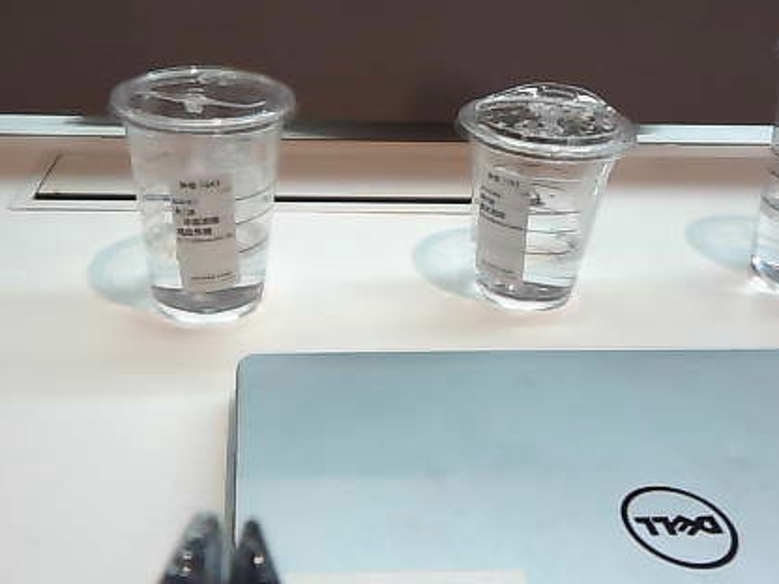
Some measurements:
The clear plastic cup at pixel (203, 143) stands 12.5 cm high.
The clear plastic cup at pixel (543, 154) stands 11.6 cm high.
